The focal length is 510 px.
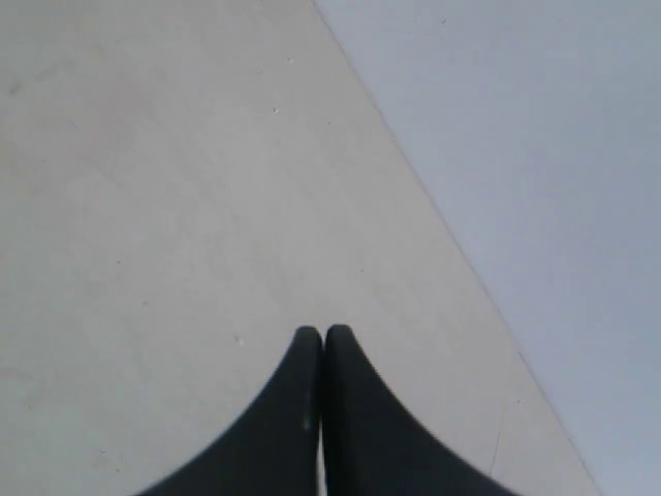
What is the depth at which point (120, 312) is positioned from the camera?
276mm

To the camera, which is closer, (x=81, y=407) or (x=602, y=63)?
(x=81, y=407)

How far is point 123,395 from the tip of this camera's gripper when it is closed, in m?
0.19

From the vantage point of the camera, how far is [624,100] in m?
0.41

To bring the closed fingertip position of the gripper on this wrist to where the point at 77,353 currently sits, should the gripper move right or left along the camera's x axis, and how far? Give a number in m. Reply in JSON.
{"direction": "left", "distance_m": 0.124}

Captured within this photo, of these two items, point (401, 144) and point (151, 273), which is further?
point (401, 144)

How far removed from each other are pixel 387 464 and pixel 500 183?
1.552ft

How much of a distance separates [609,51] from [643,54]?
23 mm

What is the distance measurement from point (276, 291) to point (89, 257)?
12.9cm

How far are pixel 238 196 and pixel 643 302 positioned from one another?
0.41 meters

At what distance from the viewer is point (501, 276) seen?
0.57 meters

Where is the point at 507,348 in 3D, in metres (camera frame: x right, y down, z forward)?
(0.209, 0.142, 0.599)

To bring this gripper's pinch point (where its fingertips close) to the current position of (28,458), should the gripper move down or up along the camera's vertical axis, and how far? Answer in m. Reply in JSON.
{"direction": "down", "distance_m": 0.071}

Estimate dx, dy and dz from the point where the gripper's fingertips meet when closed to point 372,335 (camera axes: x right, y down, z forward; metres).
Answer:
(0.037, 0.058, 0.304)

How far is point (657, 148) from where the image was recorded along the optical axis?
419 mm

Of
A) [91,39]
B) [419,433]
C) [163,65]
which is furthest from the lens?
[163,65]

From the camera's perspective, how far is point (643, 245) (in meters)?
0.47

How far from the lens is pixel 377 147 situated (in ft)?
1.68

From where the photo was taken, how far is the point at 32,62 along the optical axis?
27.8 centimetres

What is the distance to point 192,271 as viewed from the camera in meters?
0.32

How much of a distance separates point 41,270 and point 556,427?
61.3cm

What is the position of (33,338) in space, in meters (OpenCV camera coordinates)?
(-0.139, 0.052, 0.242)

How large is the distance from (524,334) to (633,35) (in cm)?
34.1

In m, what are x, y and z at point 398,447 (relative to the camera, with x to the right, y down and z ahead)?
(0.009, 0.030, 0.070)

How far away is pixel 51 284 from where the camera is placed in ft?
0.83

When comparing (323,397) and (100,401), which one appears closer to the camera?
(323,397)

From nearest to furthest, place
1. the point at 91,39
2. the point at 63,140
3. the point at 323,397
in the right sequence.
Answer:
the point at 323,397 < the point at 63,140 < the point at 91,39
